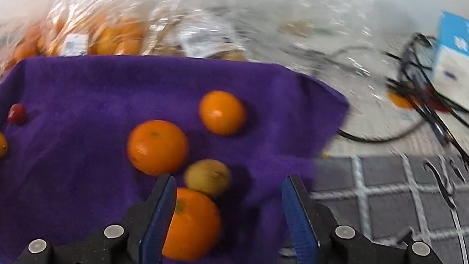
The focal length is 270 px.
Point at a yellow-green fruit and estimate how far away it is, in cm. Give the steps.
Position in the image: (205, 176)
Opposite edges: (187, 168), (229, 185)
Span in pixels = √((229 - 187)² + (185 - 168)²) = 45 px
Actual span ≈ 2.8 cm
Depth = focal length × actual span / span in pixels = 270 × 2.8 / 45 = 16.8 cm
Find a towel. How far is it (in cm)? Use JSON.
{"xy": [66, 180], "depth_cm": 18.1}
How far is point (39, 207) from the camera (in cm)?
16.3
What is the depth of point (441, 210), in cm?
13.9
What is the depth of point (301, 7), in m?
0.27
